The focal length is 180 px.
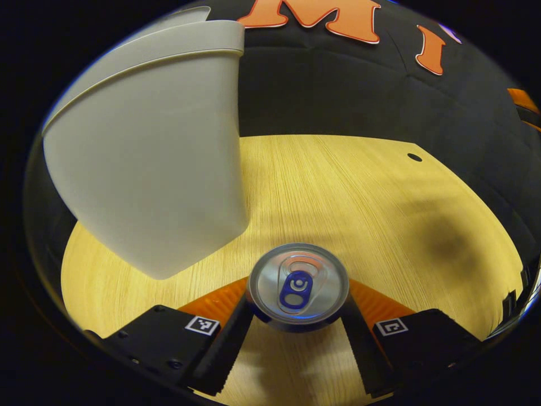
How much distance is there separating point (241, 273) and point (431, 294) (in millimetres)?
286

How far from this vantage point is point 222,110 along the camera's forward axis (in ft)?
0.49

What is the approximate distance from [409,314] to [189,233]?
0.24 metres

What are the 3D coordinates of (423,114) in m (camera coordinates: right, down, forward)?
(0.536, -0.381, 0.401)

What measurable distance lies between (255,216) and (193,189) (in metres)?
0.14

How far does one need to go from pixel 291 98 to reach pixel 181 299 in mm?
539

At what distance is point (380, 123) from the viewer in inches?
18.23

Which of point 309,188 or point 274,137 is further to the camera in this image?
point 274,137

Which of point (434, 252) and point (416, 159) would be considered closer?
point (434, 252)

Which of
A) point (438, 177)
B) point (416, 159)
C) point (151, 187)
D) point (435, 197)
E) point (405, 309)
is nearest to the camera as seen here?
point (405, 309)

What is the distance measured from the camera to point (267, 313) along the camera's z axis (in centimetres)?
9.0

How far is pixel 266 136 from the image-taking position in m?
0.52

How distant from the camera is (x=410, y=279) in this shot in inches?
7.07

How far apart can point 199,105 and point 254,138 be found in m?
0.40

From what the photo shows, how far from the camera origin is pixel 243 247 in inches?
10.05

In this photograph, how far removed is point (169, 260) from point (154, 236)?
53mm

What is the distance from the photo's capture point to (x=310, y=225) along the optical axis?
275mm

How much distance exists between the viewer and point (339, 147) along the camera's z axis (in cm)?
46.7

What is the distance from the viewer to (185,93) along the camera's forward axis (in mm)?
114

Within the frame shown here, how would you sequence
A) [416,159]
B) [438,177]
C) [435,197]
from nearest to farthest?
[435,197], [438,177], [416,159]

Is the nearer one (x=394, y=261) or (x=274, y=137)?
(x=394, y=261)

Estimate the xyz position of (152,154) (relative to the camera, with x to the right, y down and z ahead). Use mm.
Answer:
(-107, -49, 132)

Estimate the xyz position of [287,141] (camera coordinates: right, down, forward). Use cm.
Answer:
(4.5, -20.3, 49.5)
